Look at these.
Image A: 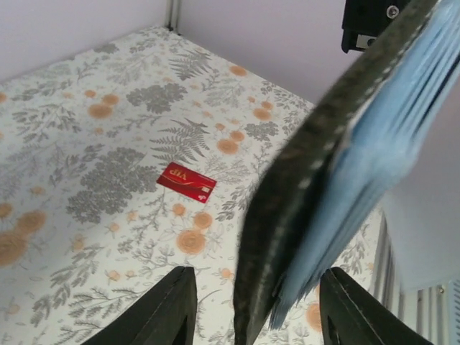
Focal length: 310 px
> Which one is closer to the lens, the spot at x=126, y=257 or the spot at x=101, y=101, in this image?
spot at x=126, y=257
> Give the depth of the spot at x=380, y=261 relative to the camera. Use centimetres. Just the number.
49
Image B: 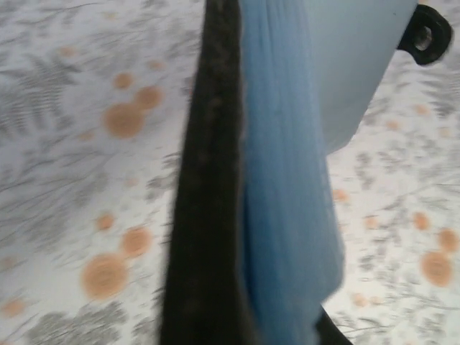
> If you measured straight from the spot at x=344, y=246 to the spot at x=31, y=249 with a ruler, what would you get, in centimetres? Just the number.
32
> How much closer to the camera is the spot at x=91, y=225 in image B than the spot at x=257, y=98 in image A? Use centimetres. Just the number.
41
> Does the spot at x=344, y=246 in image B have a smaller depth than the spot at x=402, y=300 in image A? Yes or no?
yes
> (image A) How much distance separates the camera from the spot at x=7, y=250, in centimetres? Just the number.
38
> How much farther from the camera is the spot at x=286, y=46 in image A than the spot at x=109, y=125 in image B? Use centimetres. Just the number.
43
